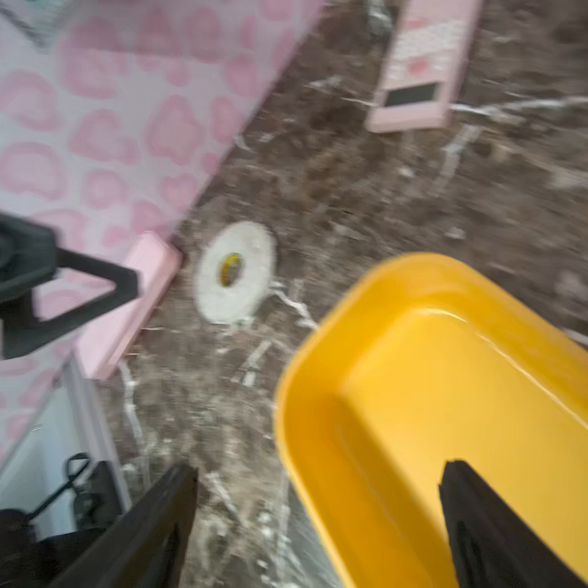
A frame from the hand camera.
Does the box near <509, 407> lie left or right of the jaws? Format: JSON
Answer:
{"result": "right"}
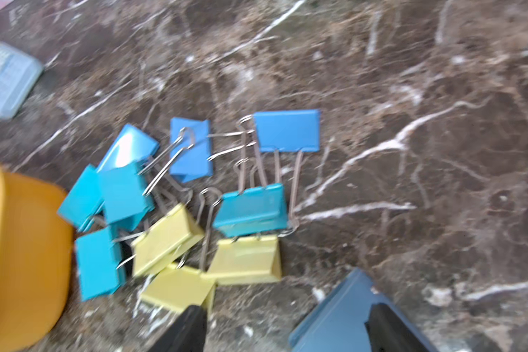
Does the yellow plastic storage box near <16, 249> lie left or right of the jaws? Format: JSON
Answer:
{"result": "left"}
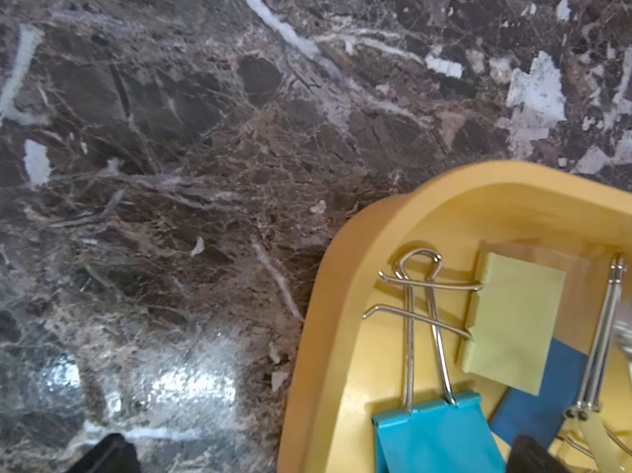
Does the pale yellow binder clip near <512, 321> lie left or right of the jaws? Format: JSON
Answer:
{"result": "right"}
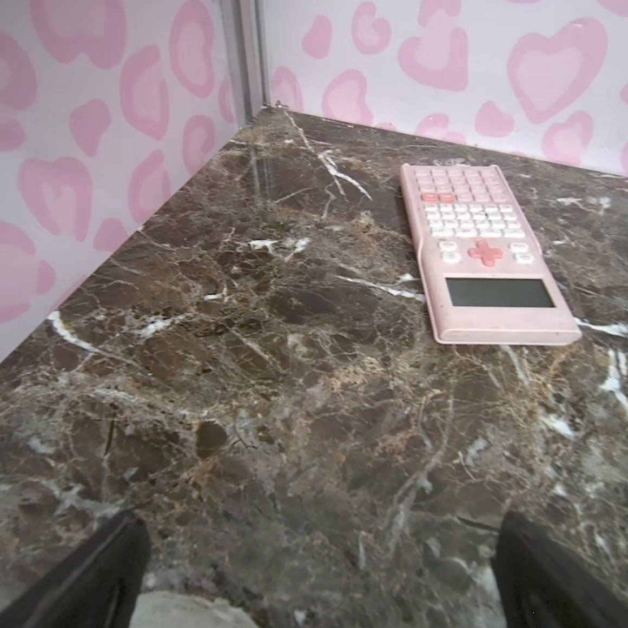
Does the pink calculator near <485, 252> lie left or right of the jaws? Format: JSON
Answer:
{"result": "right"}
